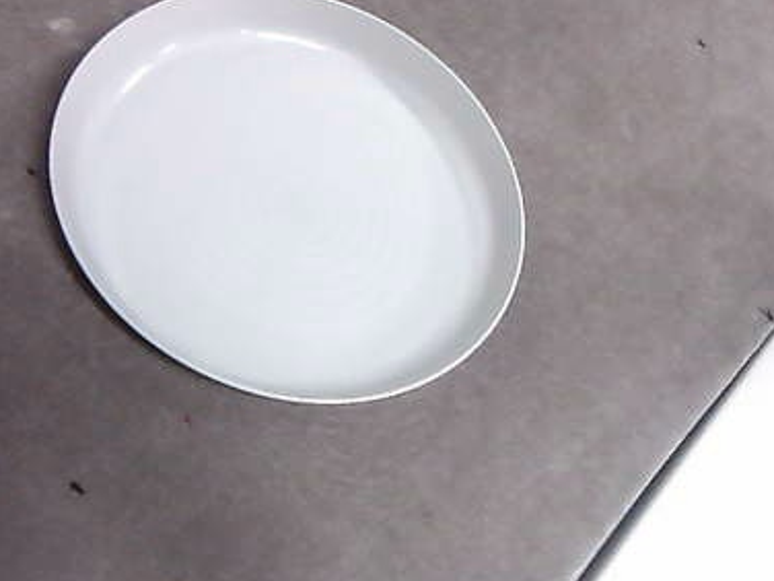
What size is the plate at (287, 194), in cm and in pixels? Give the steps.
True size ≈ 18.7 cm
Opposite edges: (69, 85), (507, 304)
Size in the image = sqrt((507 - 69)^2 + (304 - 85)^2) = 490 px
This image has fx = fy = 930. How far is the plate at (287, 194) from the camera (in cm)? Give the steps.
Depth = focal length * true size / size in the image = 930 * 18.7 / 490 = 35.5 cm
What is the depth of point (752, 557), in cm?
40.5
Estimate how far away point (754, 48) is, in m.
0.529
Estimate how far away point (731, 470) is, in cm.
41.8
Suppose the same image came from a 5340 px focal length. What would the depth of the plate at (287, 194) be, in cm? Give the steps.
Depth = focal length * true size / size in the image = 5340 * 18.7 / 490 = 203.8 cm
